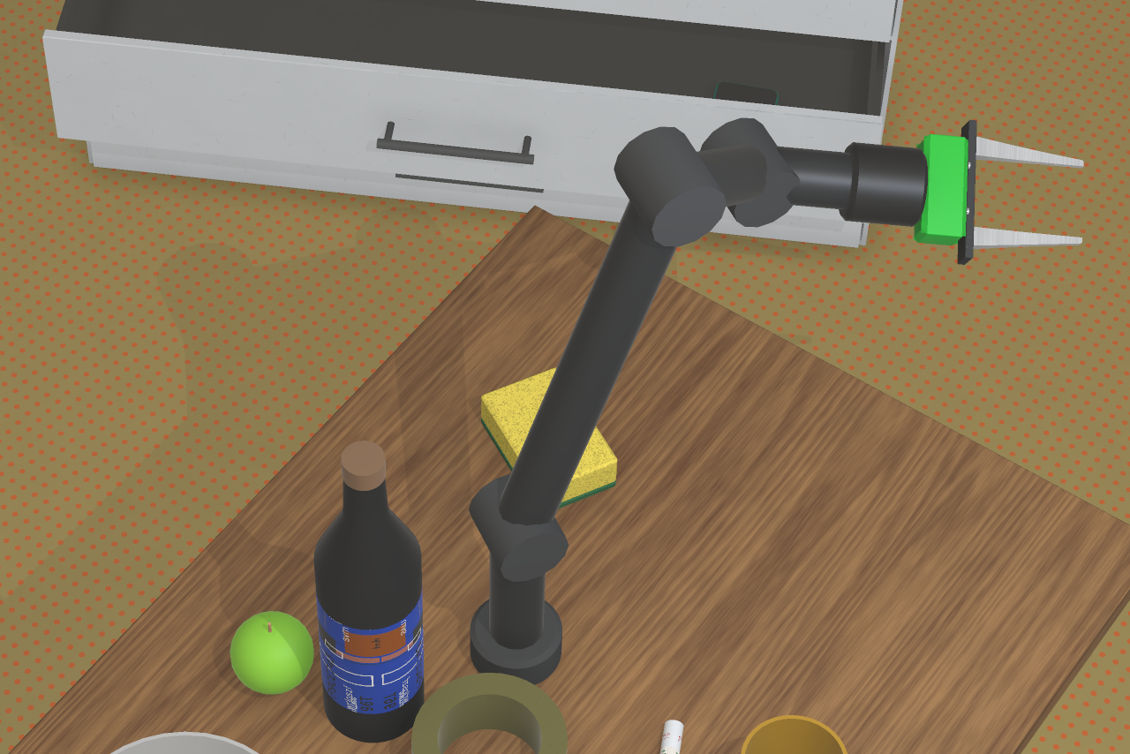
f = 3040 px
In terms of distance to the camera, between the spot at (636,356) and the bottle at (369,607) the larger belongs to the spot at (636,356).
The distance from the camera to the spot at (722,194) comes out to 1.96 m.
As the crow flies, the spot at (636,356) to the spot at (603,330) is 0.47 m.
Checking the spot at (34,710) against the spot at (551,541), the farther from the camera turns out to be the spot at (34,710).
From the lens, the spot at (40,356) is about 3.35 m away.
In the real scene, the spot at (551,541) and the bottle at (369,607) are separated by 0.14 m, point to point.
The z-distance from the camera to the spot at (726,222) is 3.47 m.
